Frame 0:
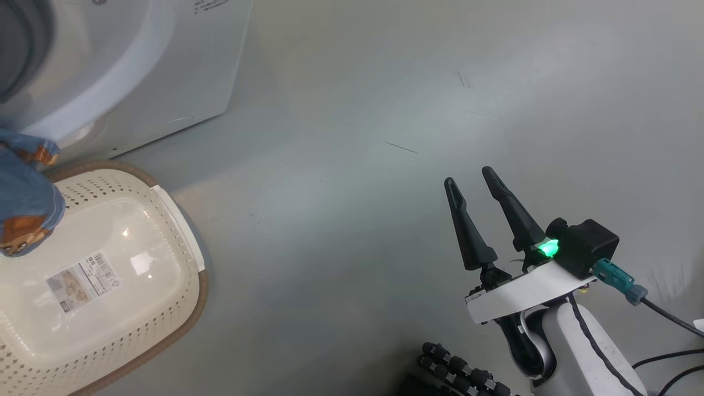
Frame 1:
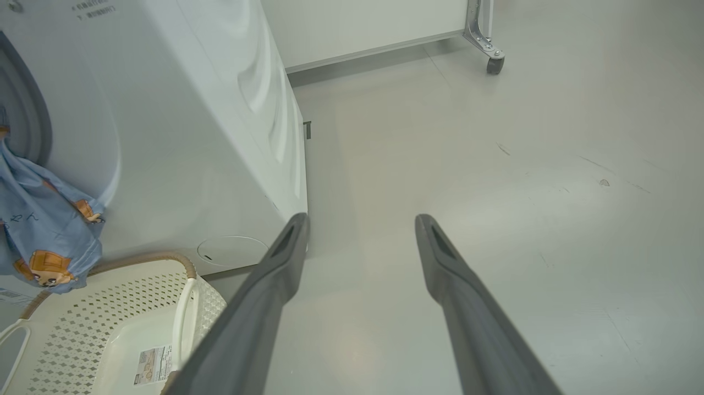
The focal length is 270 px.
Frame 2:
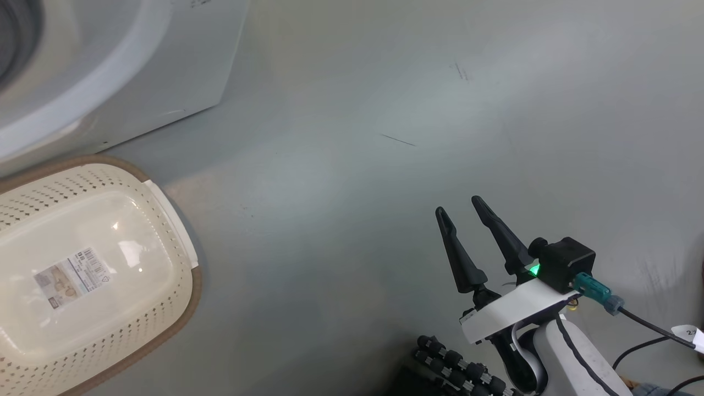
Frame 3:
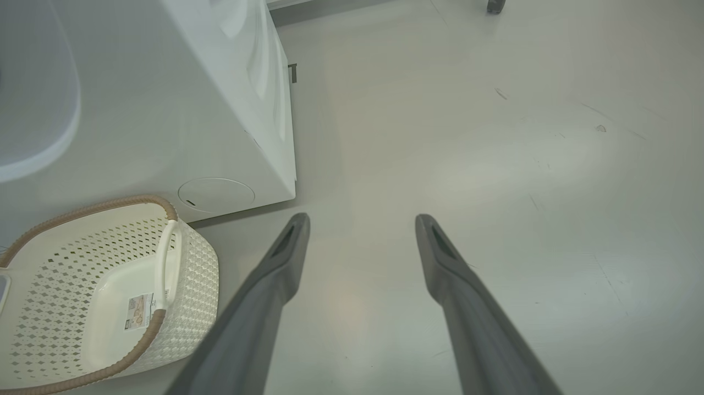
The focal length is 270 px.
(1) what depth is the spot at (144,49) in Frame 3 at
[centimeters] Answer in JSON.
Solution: {"answer_cm": 21.7}
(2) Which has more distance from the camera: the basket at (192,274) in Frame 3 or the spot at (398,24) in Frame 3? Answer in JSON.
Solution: {"answer": "spot at (398,24) in Frame 3"}
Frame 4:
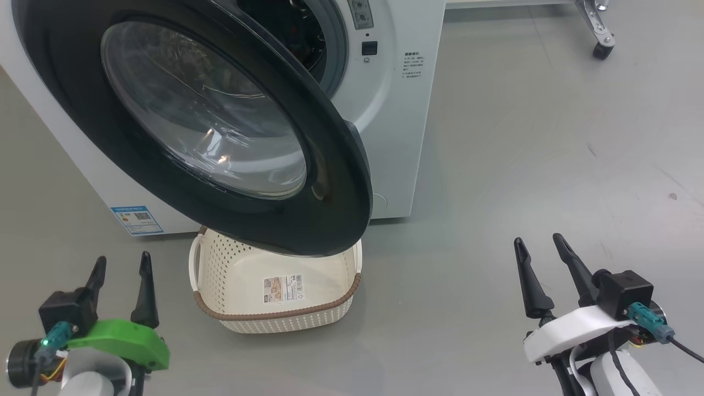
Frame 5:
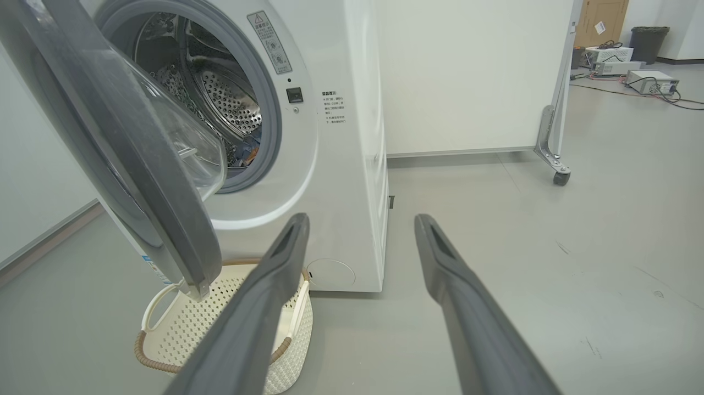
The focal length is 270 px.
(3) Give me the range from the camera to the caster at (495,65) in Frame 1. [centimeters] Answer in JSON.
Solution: {"answer_cm": 74.9}
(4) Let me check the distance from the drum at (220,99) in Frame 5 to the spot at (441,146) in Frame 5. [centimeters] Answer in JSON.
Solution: {"answer_cm": 75.8}
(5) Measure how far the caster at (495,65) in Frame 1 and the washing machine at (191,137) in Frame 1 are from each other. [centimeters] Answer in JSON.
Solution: {"answer_cm": 80.9}
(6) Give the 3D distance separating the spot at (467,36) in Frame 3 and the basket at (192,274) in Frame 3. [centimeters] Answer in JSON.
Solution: {"answer_cm": 77.7}
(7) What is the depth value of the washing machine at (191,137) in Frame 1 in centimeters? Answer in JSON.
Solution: {"answer_cm": 25.9}
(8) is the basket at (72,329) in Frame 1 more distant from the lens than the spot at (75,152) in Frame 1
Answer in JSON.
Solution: {"answer": true}
